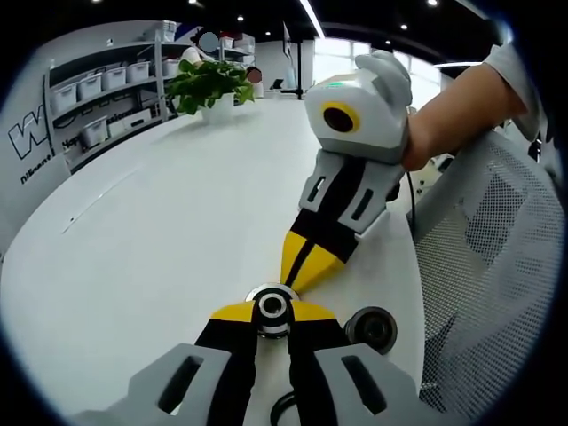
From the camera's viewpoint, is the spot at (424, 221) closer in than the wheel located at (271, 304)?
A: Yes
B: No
B: No
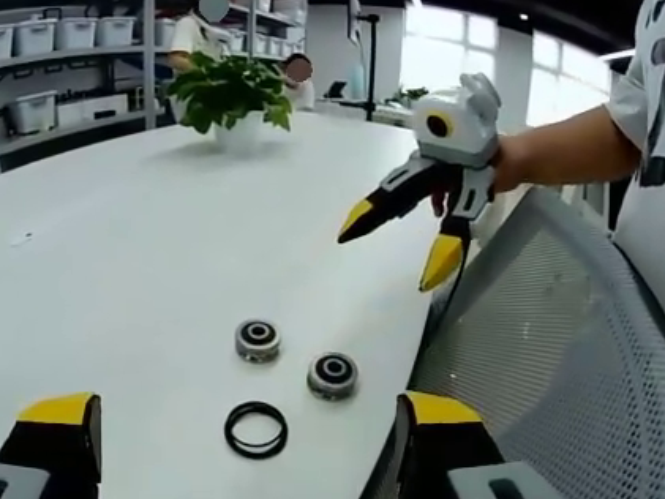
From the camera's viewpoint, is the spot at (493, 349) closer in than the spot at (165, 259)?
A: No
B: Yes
B: Yes
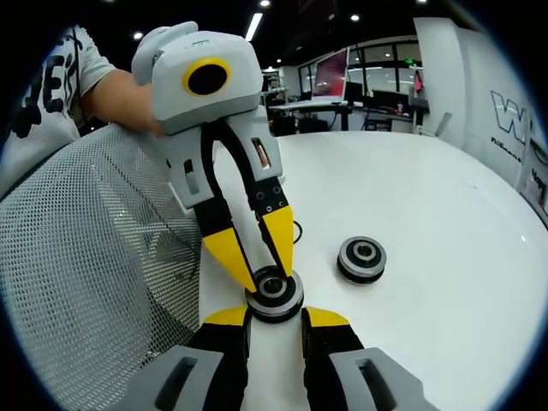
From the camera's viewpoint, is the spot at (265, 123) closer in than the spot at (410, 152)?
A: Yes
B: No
A: Yes
